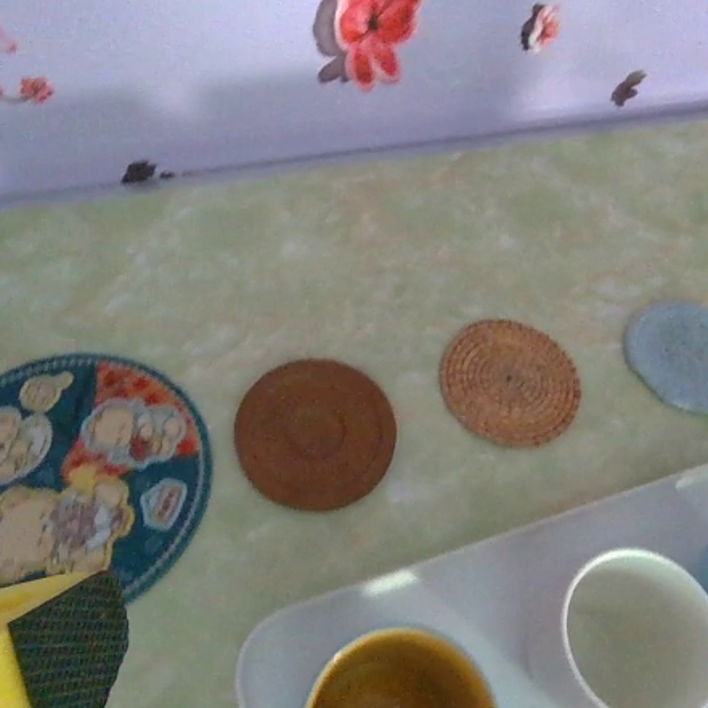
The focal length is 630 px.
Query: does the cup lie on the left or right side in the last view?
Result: Right
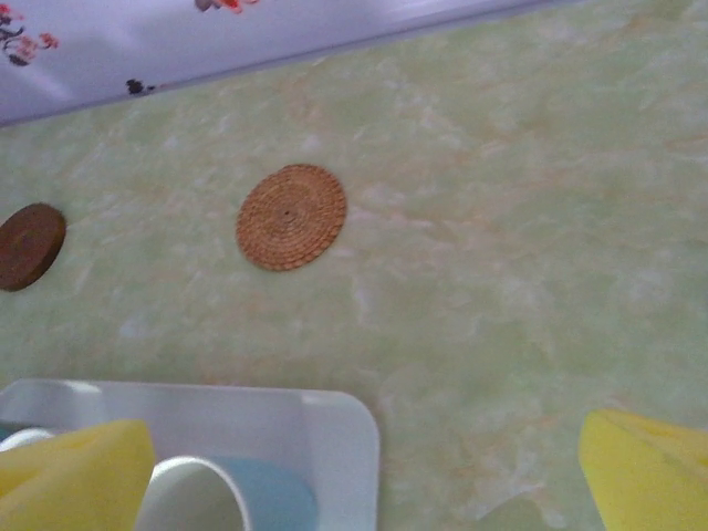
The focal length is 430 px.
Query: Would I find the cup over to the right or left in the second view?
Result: Left
